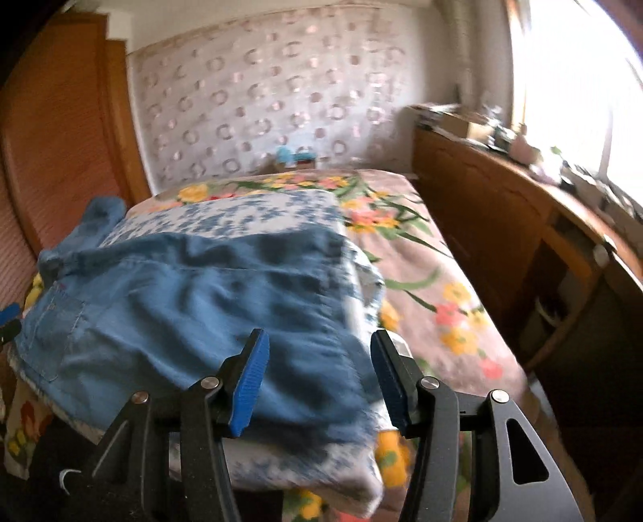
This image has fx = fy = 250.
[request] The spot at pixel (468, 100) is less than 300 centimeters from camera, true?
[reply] Yes
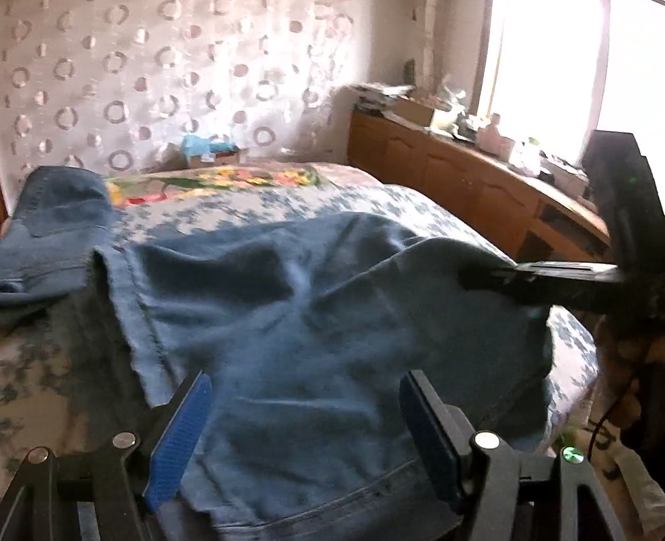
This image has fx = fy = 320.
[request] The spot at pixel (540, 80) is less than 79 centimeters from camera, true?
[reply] No
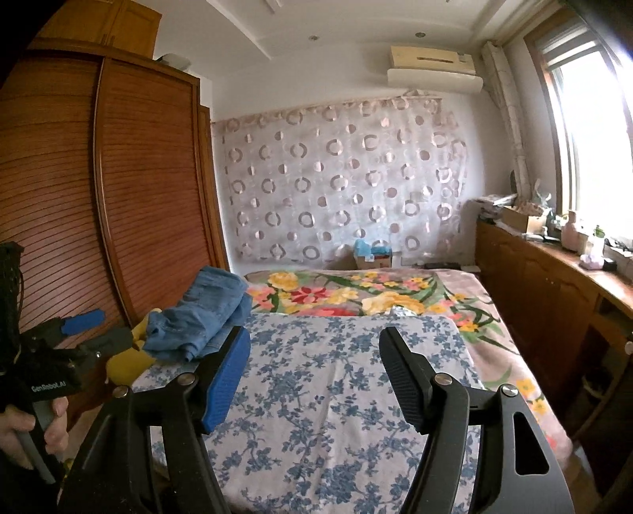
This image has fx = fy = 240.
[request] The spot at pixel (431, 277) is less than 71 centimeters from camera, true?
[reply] No
